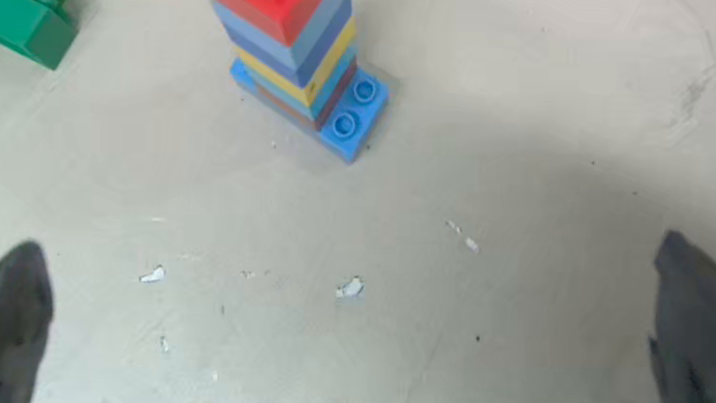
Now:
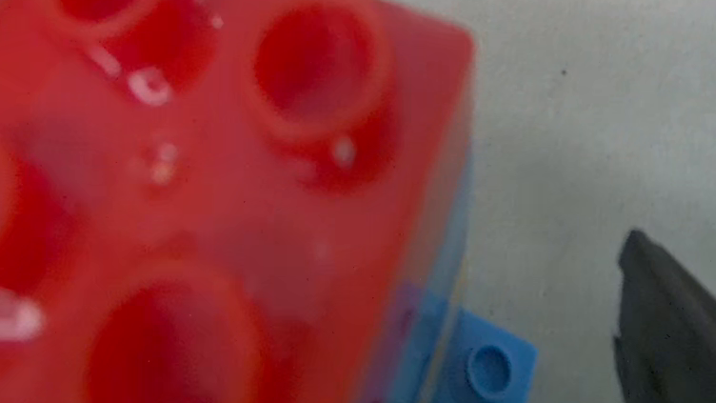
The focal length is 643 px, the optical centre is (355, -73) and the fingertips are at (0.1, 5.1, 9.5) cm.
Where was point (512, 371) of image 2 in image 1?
[373, 94]
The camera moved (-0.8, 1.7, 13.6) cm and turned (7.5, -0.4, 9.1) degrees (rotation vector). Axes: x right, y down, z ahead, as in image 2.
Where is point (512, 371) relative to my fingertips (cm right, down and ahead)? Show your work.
In image 1: (373, 94)
Lens distortion: small
With the camera's turn undone = (373, 94) rotated by (-7.5, 0.4, -9.1) degrees = (413, 182)
Shift in y = 182 - 371 = -189 px
Pixels from centre = 182 - (-73) = 255 px
Depth = (focal length × move down - pixels from centre × move ahead) / shift = (643 × 1.7 - 255 × 13.6) / (-189) = (1093.1 - 3468) / (-189) = -2374.9 / (-189) = 12.6 cm
Right of the camera ≈ 3.1 cm
Down from the camera ≈ 8.1 cm
From the fingertips = (right, down, depth) - fingertips = (3.1, 8.1, 12.6) - (0.1, 5.1, 9.5) = (3.0, 3.0, 3.1) cm
Would closing now pinch that exact spot? no
